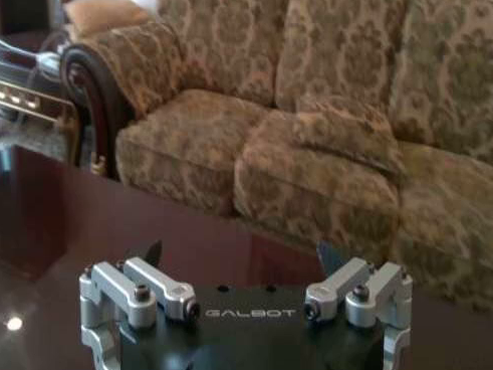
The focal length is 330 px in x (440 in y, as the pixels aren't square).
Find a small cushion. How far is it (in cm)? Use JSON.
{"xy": [93, 14], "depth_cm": 184.5}
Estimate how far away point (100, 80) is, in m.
1.379
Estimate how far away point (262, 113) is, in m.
1.648
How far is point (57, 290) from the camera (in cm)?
63.4
